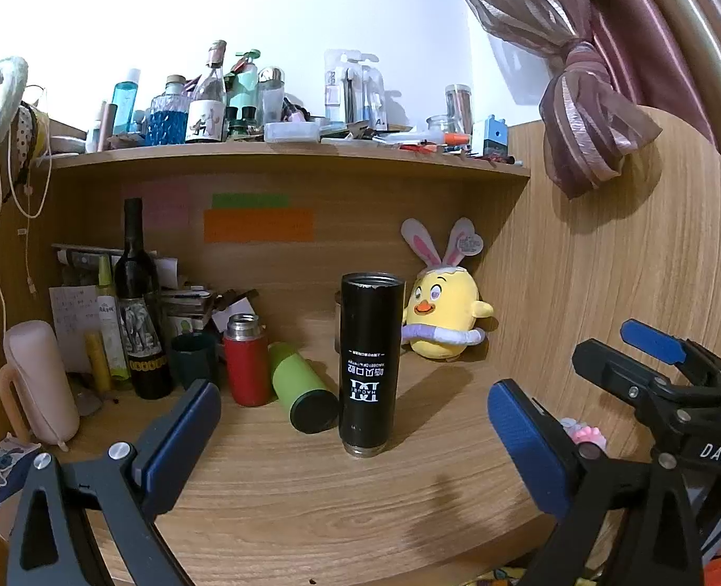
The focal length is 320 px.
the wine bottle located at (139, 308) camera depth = 36 cm
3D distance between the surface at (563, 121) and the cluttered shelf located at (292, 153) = 32 cm
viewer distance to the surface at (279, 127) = 33 cm
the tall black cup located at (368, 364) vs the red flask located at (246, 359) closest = the tall black cup
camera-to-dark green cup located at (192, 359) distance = 39 cm
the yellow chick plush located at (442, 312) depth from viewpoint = 56 cm
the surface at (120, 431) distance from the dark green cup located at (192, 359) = 15 cm
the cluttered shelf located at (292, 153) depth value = 35 cm
